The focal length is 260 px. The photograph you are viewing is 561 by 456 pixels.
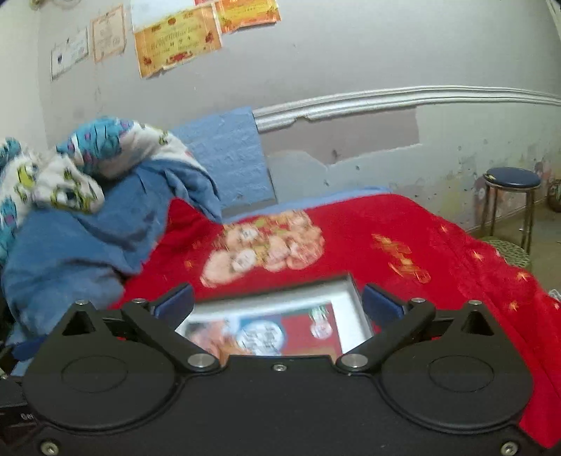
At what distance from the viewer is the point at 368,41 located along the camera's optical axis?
0.880 metres

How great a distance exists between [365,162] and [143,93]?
3.308ft

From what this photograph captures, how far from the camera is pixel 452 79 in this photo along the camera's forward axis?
927mm

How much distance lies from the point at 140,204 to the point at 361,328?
2.261 feet

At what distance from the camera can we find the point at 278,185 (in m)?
1.080

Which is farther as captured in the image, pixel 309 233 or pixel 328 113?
pixel 328 113

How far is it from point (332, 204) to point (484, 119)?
107.2 centimetres

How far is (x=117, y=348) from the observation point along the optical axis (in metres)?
0.053

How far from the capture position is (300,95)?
3.165ft

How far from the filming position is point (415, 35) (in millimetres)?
856

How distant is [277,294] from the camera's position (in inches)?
16.99

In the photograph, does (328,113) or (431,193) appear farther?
(431,193)

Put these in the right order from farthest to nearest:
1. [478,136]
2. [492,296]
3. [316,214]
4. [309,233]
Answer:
[478,136]
[316,214]
[309,233]
[492,296]

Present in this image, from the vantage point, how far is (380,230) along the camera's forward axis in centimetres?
58.9

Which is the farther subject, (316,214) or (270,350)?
(316,214)

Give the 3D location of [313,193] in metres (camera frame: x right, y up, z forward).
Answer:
(0.146, 0.113, 1.097)

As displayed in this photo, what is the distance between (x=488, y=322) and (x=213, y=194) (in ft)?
2.946

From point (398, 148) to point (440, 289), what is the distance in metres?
0.847

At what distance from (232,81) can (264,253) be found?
0.724 m

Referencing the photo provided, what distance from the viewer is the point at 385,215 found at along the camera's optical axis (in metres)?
0.654

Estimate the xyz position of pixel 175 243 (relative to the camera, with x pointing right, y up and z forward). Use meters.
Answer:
(-0.302, -0.066, 0.721)

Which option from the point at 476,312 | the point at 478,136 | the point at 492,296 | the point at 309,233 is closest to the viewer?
the point at 476,312

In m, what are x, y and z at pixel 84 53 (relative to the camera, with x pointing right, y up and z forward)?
(-0.941, 0.809, 0.800)
